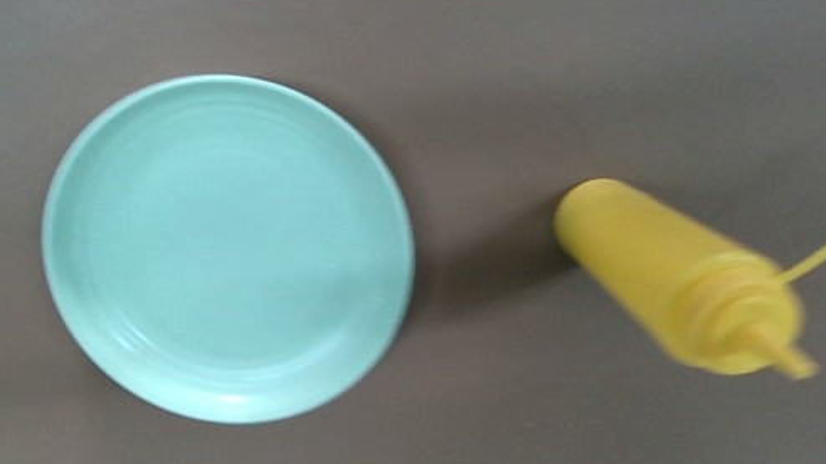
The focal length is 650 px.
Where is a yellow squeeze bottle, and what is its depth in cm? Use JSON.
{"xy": [677, 286], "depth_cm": 24.8}
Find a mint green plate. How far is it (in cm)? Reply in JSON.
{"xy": [231, 247], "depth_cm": 37.4}
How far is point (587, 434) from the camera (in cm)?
42.5
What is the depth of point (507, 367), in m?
0.408
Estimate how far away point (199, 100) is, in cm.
33.4
